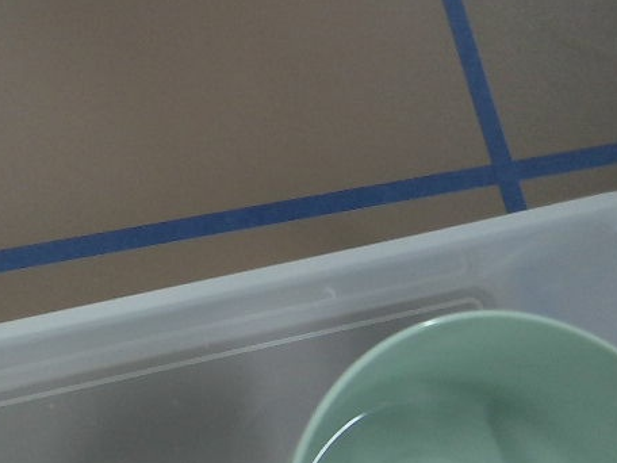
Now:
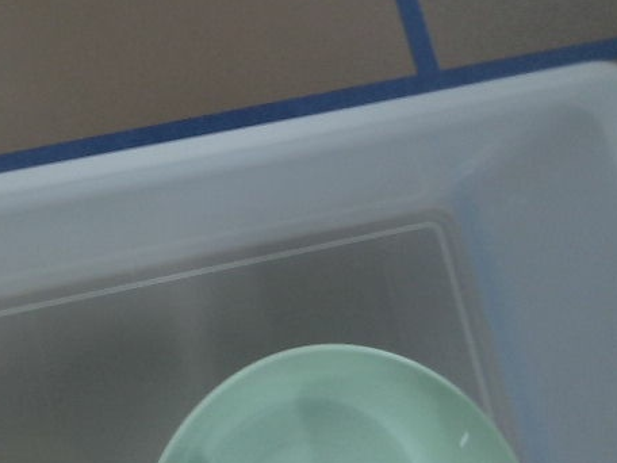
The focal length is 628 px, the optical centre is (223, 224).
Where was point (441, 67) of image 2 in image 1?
[513, 157]
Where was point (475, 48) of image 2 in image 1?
[544, 141]
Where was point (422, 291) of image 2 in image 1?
hidden
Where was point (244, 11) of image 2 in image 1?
[336, 105]
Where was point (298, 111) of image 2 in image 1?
[384, 196]
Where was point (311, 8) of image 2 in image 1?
[396, 103]
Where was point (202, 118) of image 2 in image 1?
[299, 200]
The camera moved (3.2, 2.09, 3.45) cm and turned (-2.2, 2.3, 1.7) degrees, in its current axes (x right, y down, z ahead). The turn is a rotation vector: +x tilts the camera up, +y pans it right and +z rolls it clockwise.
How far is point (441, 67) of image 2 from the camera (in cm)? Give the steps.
Match in image 1: (513, 157)
Lens distortion: small
With the camera's turn undone = (513, 157) rotated by (2.2, -2.3, -1.7) degrees = (482, 126)
Disparity in y = 126 - 67 = 59 px
Pixels from centre = 126 - 224 = -98 px
Depth = (focal length · move down - pixels from centre · move ahead) / disparity = (628 · 2.09 - (-98) · 3.45) / 59 = (1312.52 - (-338.1)) / 59 = 1650.62 / 59 = 28.0 cm
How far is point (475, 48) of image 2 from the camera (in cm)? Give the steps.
Match in image 1: (544, 141)
Lens distortion: small
With the camera's turn undone = (544, 141) rotated by (2.2, -2.3, -1.7) degrees = (512, 109)
Disparity in y = 109 - 48 = 61 px
Pixels from centre = 109 - 224 = -115 px
Depth = (focal length · move down - pixels from centre · move ahead) / disparity = (628 · 2.09 - (-115) · 3.45) / 61 = (1312.52 - (-396.75)) / 61 = 1709.27 / 61 = 28.0 cm
